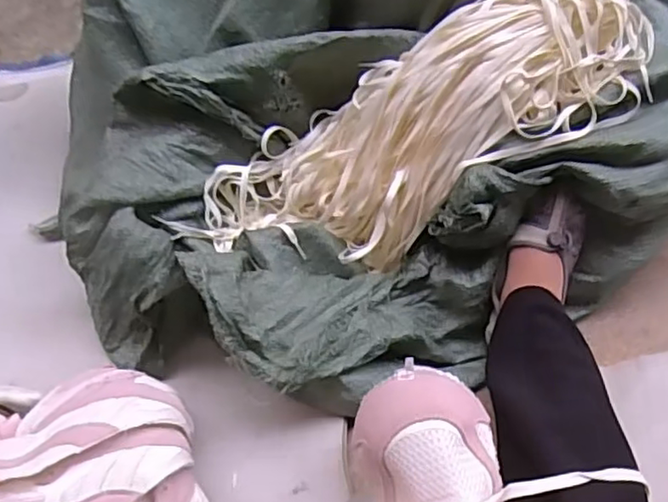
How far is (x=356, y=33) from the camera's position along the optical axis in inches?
28.79

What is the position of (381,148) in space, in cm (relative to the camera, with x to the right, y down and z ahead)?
(5.5, -11.2, 71.1)

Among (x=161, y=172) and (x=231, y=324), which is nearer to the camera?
(x=231, y=324)

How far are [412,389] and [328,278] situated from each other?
371 millimetres

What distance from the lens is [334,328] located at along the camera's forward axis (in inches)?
26.74

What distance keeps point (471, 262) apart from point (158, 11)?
1.526ft

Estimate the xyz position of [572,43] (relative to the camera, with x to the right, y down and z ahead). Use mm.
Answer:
(246, -213, 640)

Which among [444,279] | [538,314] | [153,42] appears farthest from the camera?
[153,42]

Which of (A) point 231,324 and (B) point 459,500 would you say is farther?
(A) point 231,324

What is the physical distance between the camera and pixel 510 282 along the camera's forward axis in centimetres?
70.3

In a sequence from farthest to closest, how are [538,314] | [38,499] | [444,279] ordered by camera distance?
1. [444,279]
2. [538,314]
3. [38,499]

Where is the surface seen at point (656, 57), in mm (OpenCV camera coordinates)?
(350, -210, 660)

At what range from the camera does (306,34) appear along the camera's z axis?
0.751m

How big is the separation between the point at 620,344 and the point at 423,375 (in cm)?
46.5

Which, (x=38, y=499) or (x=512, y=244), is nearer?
(x=38, y=499)

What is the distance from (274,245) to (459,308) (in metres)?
0.225

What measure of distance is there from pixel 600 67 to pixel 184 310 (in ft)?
1.750

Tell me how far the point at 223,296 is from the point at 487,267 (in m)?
0.287

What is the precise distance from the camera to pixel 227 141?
0.785m

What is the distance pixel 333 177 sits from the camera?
762 millimetres

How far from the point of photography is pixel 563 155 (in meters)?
0.645

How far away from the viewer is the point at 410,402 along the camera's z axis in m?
0.358

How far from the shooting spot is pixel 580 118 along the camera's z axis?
2.115 feet
